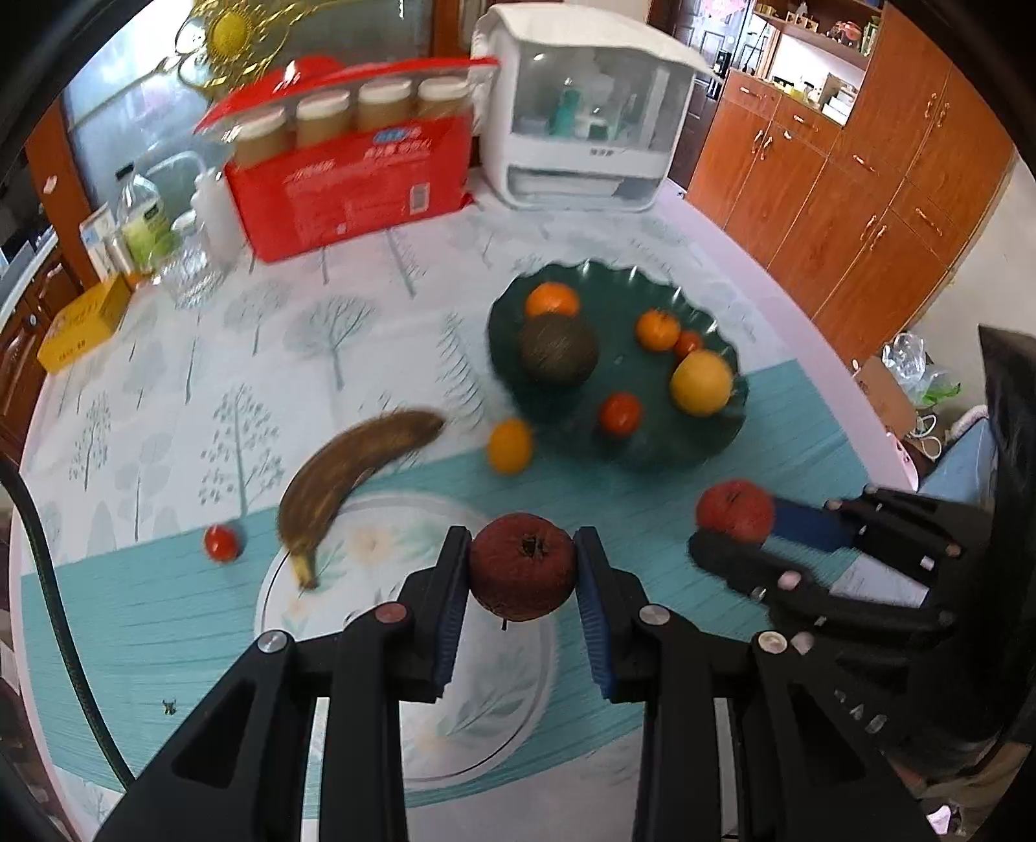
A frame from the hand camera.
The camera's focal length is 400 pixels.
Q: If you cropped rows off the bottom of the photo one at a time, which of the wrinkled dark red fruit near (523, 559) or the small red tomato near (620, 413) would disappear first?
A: the wrinkled dark red fruit
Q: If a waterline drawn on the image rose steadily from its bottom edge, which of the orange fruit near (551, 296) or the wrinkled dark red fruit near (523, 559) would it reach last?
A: the orange fruit
